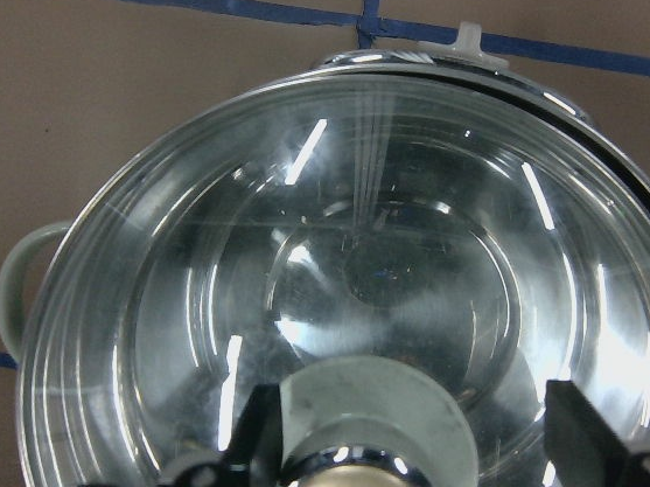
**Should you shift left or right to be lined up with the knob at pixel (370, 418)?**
left

